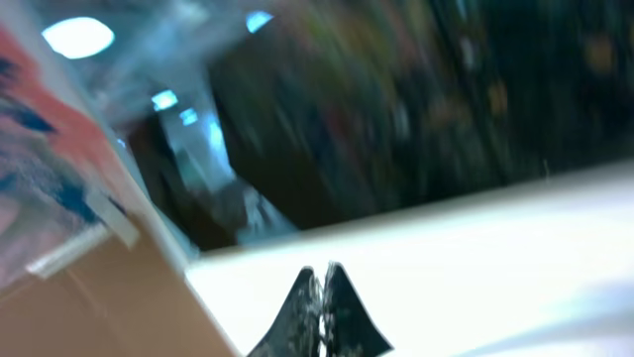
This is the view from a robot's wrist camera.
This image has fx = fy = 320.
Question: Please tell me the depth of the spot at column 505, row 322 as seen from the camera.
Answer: About 52.6 cm

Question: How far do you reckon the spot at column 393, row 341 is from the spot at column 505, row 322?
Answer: About 23.9 cm

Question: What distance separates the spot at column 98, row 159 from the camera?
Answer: About 90.5 cm

